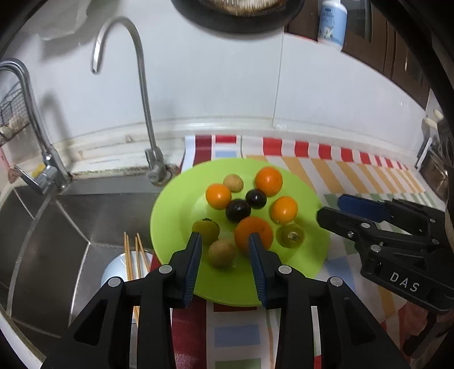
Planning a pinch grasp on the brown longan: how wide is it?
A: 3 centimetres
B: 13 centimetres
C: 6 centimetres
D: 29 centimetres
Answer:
A: 3 centimetres
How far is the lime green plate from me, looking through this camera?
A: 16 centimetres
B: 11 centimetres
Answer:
A: 16 centimetres
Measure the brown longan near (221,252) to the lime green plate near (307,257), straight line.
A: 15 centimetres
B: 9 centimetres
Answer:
B: 9 centimetres
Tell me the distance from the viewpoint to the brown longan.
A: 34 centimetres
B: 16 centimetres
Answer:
B: 16 centimetres
